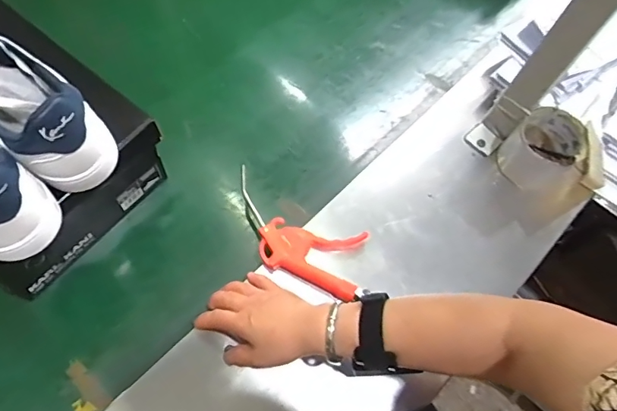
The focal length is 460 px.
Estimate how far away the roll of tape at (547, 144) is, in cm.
60.9
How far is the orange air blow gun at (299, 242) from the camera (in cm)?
56.9
